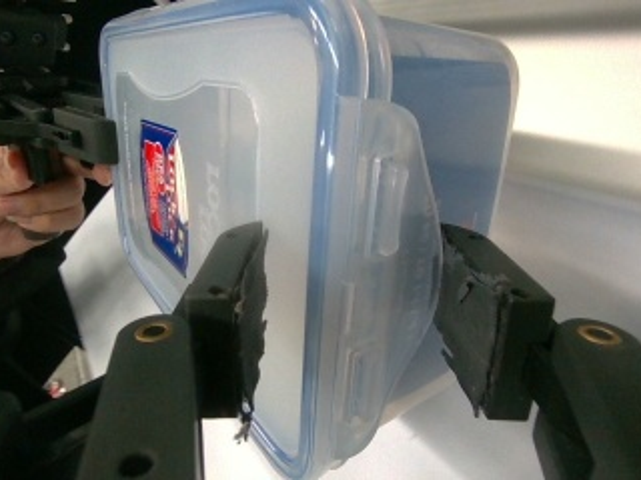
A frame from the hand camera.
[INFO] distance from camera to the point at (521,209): 21 centimetres
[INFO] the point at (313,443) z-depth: 9 centimetres
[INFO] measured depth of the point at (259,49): 9 centimetres
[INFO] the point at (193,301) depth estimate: 6 centimetres
